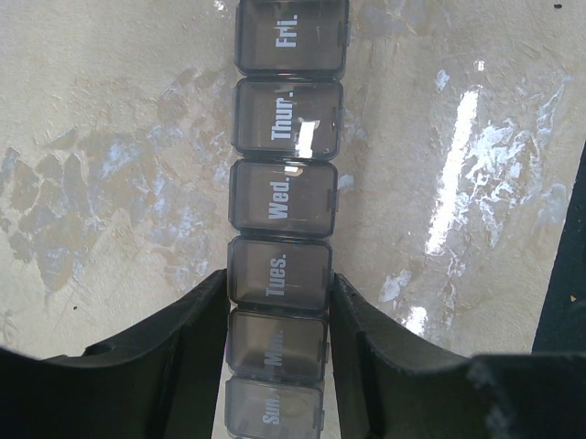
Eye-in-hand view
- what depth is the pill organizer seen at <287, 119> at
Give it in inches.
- about 4.9 inches
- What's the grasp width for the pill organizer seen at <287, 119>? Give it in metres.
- about 0.027 metres
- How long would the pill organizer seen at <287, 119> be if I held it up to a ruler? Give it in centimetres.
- about 3.8 centimetres
